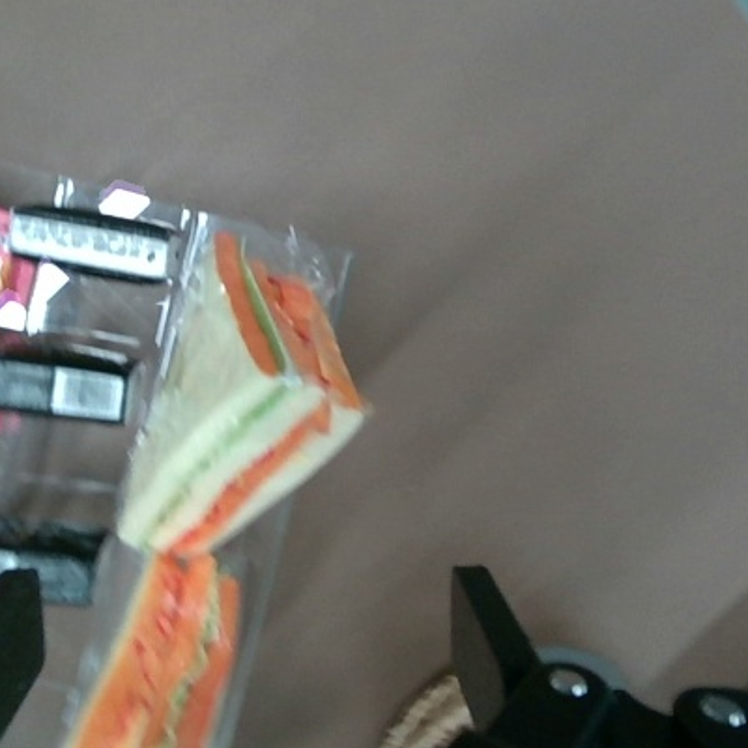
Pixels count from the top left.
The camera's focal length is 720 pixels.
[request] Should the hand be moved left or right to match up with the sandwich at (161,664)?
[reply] left
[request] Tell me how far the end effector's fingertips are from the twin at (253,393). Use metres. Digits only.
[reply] 0.090
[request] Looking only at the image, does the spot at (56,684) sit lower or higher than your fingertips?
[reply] lower
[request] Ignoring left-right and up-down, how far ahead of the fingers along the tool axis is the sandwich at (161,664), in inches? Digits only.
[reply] 4.9
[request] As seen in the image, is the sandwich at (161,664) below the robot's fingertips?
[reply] yes
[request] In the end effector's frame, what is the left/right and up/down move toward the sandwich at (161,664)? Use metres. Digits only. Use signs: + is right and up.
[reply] [-0.046, -0.101]
